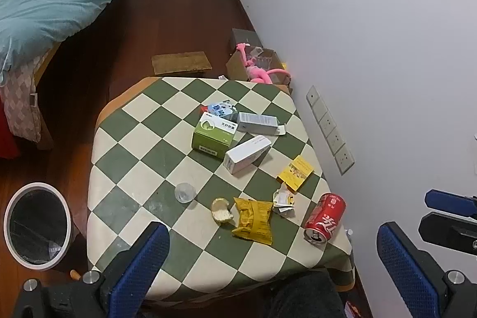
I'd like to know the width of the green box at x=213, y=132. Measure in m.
~0.085m

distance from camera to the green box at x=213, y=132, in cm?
~54.0cm

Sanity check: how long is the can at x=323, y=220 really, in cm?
~11.8cm

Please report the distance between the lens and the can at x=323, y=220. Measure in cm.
~49.6cm

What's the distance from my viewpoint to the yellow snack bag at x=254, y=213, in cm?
~48.0cm

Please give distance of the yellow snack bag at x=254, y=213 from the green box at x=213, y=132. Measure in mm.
~197mm

